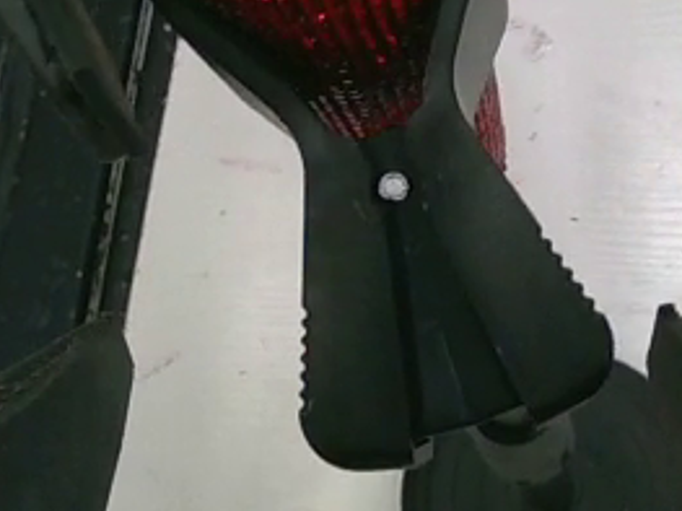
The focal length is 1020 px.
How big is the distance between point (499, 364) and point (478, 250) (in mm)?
13

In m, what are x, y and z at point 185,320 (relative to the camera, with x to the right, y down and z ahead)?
(-0.064, 0.026, 0.431)

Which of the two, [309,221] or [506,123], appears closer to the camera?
[309,221]

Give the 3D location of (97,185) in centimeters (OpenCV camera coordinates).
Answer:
(-10.9, -3.2, 46.8)

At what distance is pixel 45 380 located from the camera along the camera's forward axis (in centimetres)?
12.2

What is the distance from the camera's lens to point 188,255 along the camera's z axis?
1.450 ft

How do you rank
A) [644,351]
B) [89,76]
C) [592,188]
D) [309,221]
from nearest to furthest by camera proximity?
[89,76], [309,221], [644,351], [592,188]

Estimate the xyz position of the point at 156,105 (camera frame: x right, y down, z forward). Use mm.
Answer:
(-85, -70, 479)

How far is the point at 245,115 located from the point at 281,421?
141 mm

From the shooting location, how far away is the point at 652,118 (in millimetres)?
411

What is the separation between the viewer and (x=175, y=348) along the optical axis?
16.83 inches

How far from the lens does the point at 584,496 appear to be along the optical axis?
351 millimetres

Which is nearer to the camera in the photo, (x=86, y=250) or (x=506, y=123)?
(x=506, y=123)

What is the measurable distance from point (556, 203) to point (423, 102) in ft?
0.973

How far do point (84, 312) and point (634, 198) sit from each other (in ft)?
0.779

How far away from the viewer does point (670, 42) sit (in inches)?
16.57

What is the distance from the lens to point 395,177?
0.388ft

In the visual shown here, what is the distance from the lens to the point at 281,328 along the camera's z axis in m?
0.419

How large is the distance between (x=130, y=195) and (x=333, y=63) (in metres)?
0.348

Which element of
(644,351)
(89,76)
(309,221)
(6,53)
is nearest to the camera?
(89,76)

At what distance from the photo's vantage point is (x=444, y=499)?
1.207 feet

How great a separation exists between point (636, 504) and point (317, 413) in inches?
10.34

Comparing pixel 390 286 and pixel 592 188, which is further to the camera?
pixel 592 188
